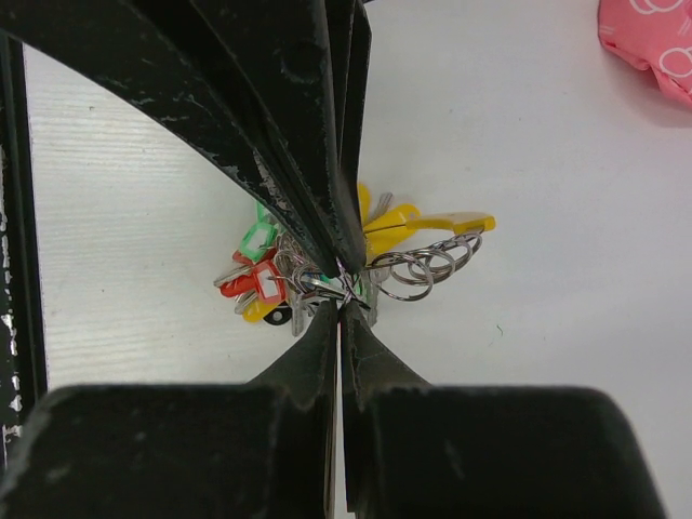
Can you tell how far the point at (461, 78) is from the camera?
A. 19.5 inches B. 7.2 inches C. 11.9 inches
C. 11.9 inches
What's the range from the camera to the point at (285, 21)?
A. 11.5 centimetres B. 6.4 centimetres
B. 6.4 centimetres
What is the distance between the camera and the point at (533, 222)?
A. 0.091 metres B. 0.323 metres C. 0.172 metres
B. 0.323 metres
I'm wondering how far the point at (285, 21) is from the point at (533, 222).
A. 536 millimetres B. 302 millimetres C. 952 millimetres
B. 302 millimetres
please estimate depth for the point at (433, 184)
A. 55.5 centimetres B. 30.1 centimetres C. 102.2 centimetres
B. 30.1 centimetres
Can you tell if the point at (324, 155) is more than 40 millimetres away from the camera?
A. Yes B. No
A. Yes
